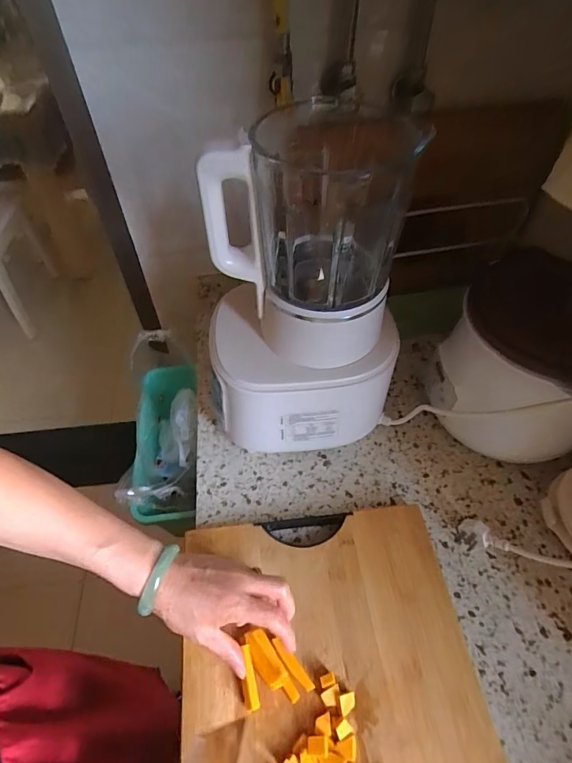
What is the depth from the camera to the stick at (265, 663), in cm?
41.0
